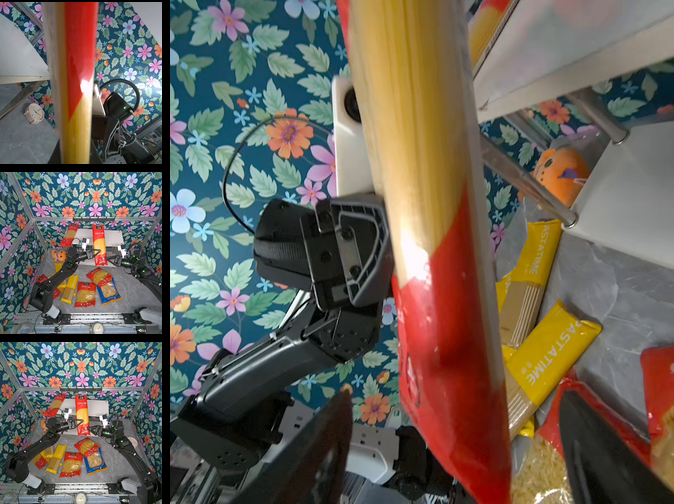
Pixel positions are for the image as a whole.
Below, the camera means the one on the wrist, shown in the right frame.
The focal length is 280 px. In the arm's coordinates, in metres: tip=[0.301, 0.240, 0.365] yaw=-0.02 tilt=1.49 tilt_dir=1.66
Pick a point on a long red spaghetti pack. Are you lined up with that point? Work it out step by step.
Long red spaghetti pack: at (424, 174)
Spot straight below the gripper: (498, 424)
Offset right in the image ≈ 0.046 m (as if seen from straight overhead; perspective puts the point's pixel left of the landing spot)
Offset up in the image ≈ 0.029 m
Image right, in the arm's axes = (cos(yaw), sin(yaw)) = (cos(-0.02), sin(-0.02)) = (1.000, -0.020)
Image up, in the arm's axes = (-sin(yaw), cos(yaw)) = (0.020, 1.000)
Move = offset right × image right + offset up × image up = 0.046 × (1.000, -0.020) + 0.029 × (0.020, 1.000) = (0.047, 0.028) m
New position = tip + move = (0.301, 0.240) + (0.047, 0.028) = (0.348, 0.268) m
Distance to move = √(0.047² + 0.028²) = 0.055 m
Lined up (within 0.02 m)? 0.055 ≥ 0.02, so no
